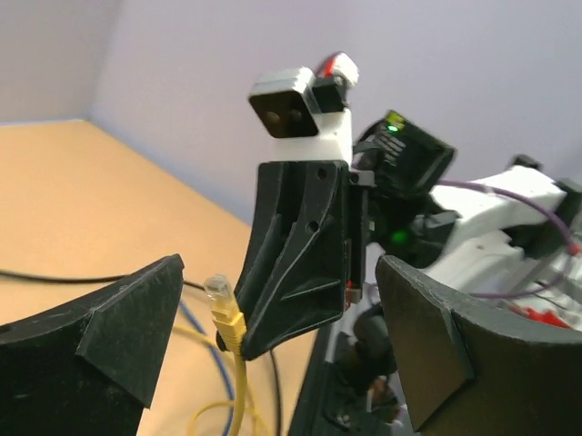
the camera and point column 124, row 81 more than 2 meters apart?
no

